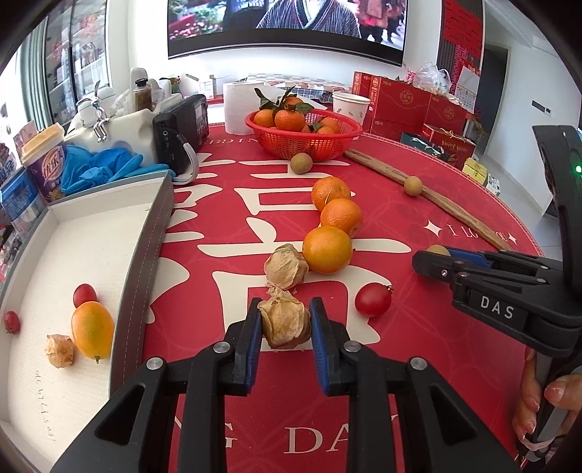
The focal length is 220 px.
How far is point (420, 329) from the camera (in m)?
0.13
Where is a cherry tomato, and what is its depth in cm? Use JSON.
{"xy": [373, 299], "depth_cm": 13.1}
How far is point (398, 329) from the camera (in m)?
0.13
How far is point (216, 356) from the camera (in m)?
0.07
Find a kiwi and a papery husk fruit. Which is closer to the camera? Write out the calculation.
Kiwi: pixel (301, 163), depth ≈ 25.3 cm
Papery husk fruit: pixel (286, 320), depth ≈ 10.3 cm
Comparison: 10.3 < 25.3
Closer to the camera: papery husk fruit
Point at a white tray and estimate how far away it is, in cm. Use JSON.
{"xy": [138, 262], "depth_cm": 12.8}
